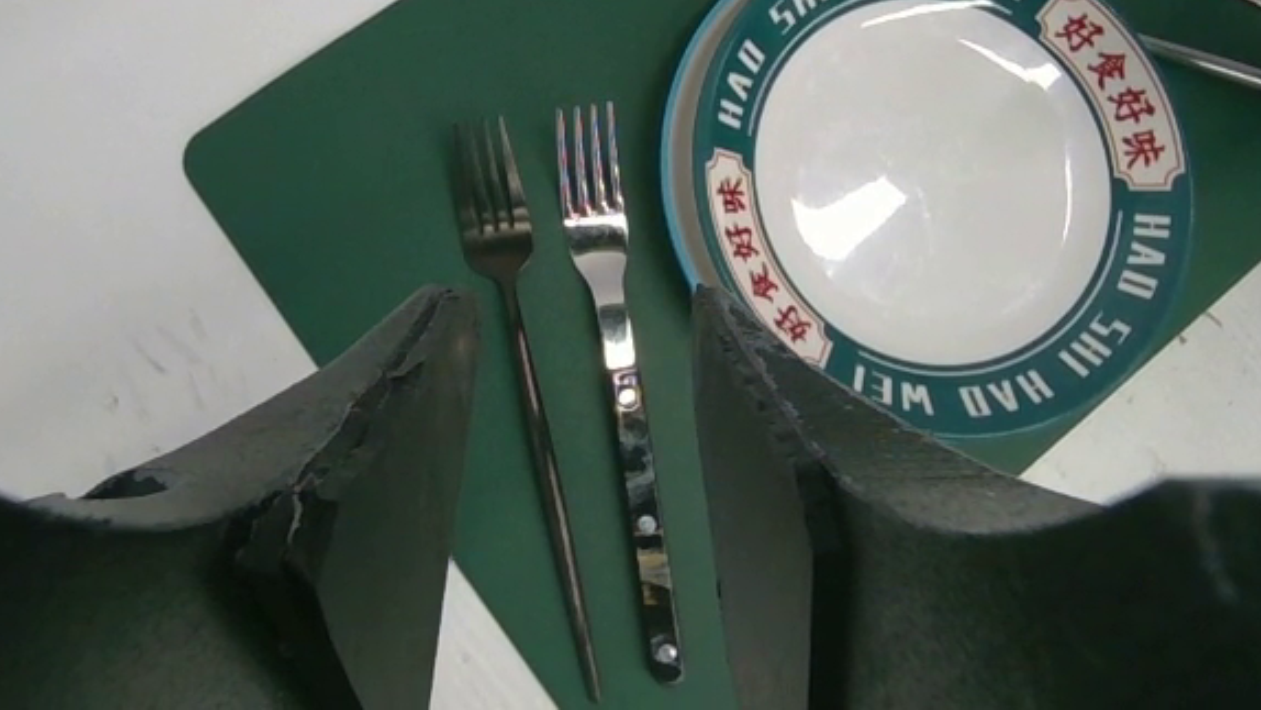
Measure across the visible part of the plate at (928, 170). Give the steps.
Real size: about 21.1 cm
Edge pixels: (707, 16), (1167, 317)
Size in pixels = sqrt((1167 - 707)^2 + (317 - 16)^2) = 550 px
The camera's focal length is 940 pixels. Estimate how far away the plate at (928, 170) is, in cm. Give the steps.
Distance = focal length * real size / size in pixels = 940 * 21.1 / 550 = 36.1 cm
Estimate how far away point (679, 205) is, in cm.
35.2
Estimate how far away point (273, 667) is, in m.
0.061
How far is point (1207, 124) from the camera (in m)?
0.402
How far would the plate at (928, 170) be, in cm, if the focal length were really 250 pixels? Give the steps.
Distance = focal length * real size / size in pixels = 250 * 21.1 / 550 = 9.6 cm
